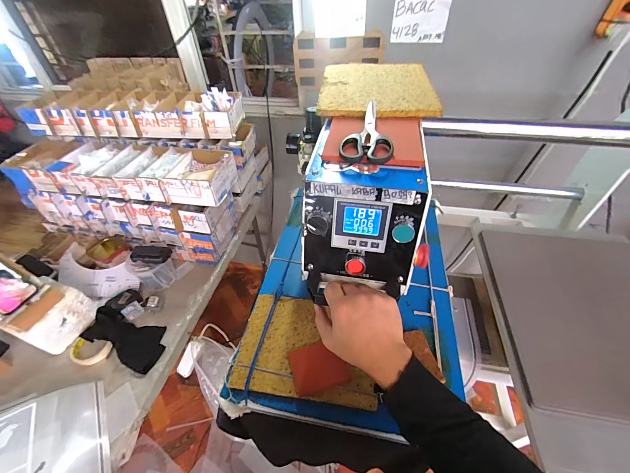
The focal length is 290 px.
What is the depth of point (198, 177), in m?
0.741
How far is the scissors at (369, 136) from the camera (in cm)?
42.0
